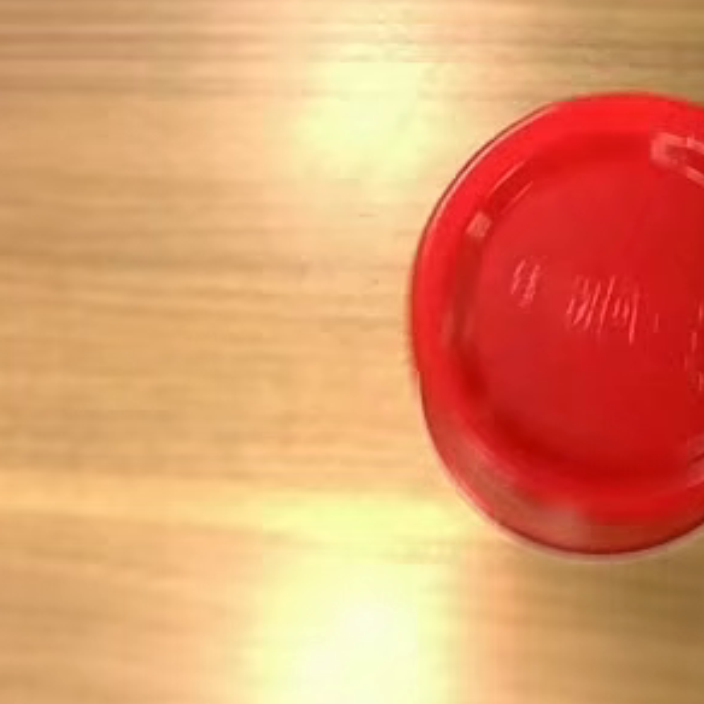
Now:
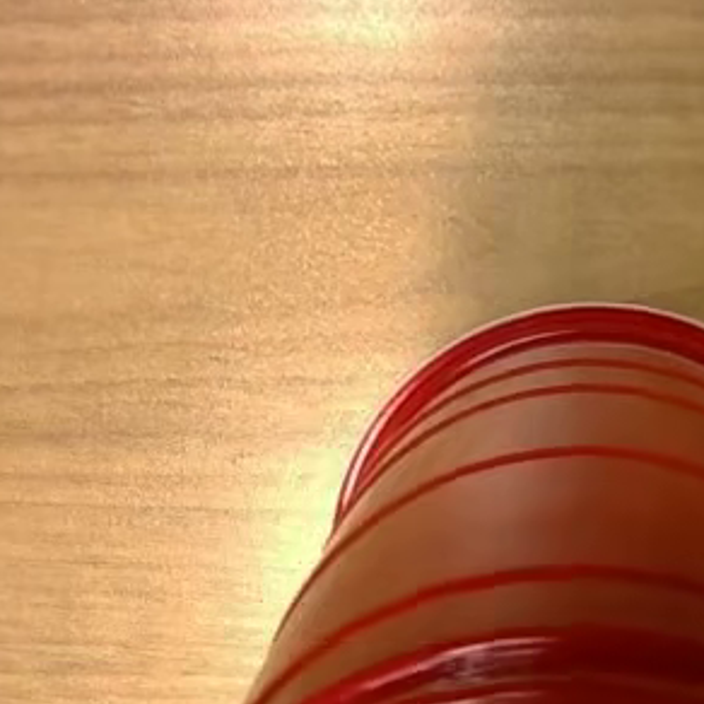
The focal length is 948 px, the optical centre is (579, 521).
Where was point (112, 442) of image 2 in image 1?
[289, 262]
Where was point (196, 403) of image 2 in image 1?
[351, 237]
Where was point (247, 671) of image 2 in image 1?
[362, 436]
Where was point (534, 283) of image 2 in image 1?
hidden
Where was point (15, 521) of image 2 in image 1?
[211, 317]
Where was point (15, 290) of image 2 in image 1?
[239, 156]
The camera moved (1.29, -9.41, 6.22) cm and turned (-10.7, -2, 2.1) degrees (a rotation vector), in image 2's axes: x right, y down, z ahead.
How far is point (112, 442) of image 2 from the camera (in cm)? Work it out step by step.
In image 1: (289, 262)
Lens distortion: small
With the camera's turn undone = (289, 262) rotated by (10.7, 2, -2.1) degrees = (292, 74)
Shift in y = 74 - 442 = -368 px
Pixels from centre = 74 - 521 = -447 px
Depth = (focal length * move down - pixels from centre * move ahead) / shift = (948 * (-9.41) - (-447) * 6.22) / (-368) = (-8920.68 - (-2780.34)) / (-368) = -6140.34 / (-368) = 16.7 cm
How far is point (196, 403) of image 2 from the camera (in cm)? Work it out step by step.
In image 1: (351, 237)
Lens distortion: small
With the camera's turn undone = (351, 237) rotated by (10.7, 2, -2.1) degrees = (355, 42)
Shift in y = 42 - 403 = -361 px
Pixels from centre = 42 - 521 = -479 px
Depth = (focal length * move down - pixels from centre * move ahead) / shift = (948 * (-9.41) - (-479) * 6.22) / (-361) = (-8920.68 - (-2979.38)) / (-361) = -5941.3 / (-361) = 16.5 cm
